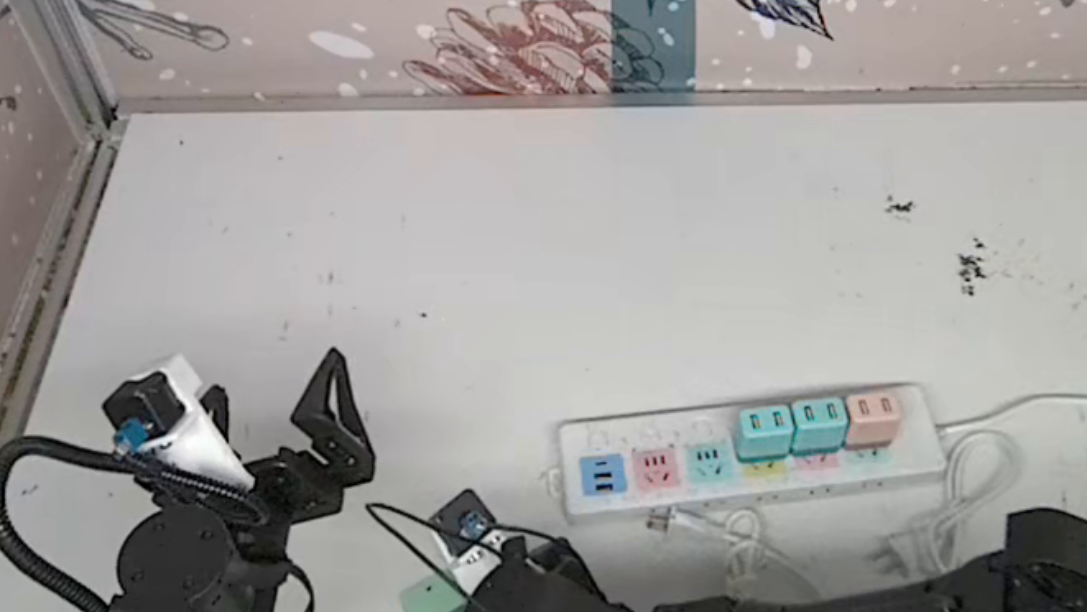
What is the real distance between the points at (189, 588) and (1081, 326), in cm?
78.6
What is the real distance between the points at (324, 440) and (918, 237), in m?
0.62
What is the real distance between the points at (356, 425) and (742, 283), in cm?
43.5
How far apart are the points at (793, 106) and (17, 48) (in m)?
0.78
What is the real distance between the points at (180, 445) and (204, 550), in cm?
9.2
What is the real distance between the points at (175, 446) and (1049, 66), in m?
0.96
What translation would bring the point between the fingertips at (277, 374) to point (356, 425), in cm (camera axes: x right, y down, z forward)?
6.3, 2.6, -4.4
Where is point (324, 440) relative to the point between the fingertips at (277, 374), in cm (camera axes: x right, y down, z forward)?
5.1, 2.8, -8.1
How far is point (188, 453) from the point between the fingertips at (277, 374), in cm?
10.8
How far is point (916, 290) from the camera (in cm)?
108.8
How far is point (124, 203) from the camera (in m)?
1.17
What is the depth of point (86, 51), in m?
1.22
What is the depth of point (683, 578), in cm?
92.5
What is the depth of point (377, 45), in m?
1.24
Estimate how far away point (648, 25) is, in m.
1.22
